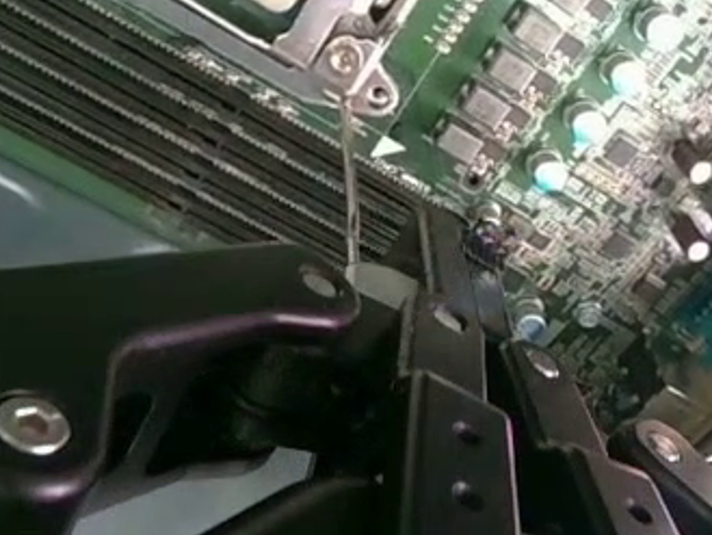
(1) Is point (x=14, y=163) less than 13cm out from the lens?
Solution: No
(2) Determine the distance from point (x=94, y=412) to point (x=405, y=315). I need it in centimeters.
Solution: 5.4cm
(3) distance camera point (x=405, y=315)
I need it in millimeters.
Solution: 119mm
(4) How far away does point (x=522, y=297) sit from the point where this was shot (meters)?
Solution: 0.234m
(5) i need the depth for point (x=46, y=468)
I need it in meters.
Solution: 0.067m
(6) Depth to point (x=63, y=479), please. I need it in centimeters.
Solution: 6.7cm
